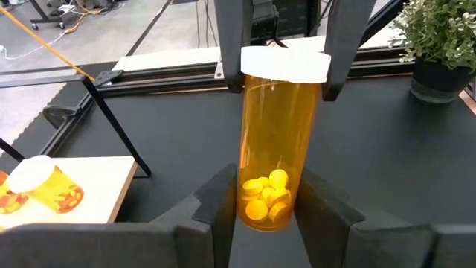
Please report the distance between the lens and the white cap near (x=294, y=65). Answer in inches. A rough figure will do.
Close to 3 in.
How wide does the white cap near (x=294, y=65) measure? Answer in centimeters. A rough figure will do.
Looks like 1 cm.
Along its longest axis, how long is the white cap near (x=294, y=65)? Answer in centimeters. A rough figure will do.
Probably 3 cm.
